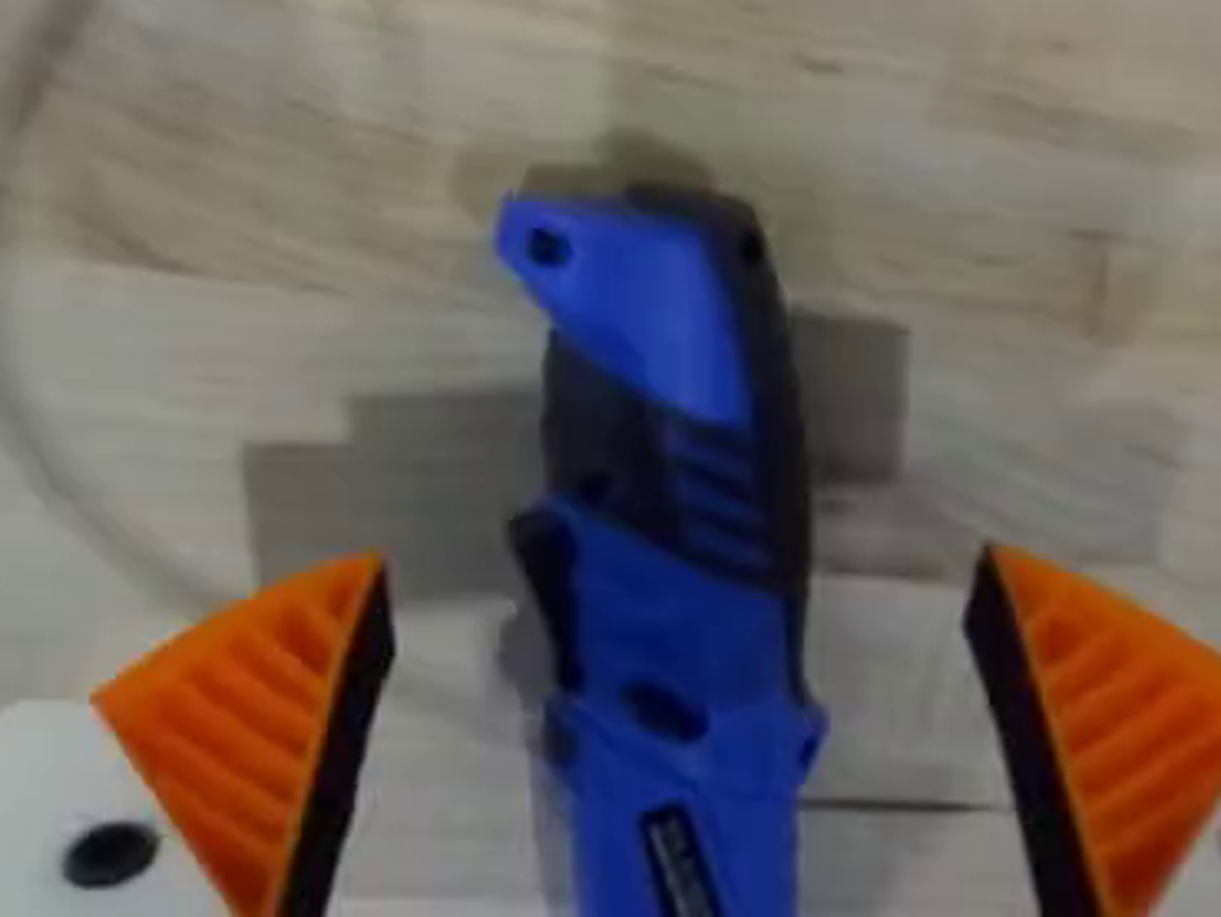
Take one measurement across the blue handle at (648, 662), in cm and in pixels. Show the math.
True span ≈ 4.5 cm
Edge pixels: (559, 669), (800, 652)
Span in pixels = √((800 − 559)² + (669 − 652)²) = 242 px
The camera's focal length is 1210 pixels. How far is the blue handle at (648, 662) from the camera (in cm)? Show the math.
Distance from the camera = focal length × true span ÷ span in pixels = 1210 × 4.5 ÷ 242 = 22.5 cm
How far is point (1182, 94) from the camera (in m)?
0.231
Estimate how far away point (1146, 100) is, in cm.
23.0
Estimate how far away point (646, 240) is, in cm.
19.2
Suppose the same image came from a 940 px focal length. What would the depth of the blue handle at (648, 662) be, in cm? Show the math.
Distance from the camera = focal length × true span ÷ span in pixels = 940 × 4.5 ÷ 242 = 17.5 cm
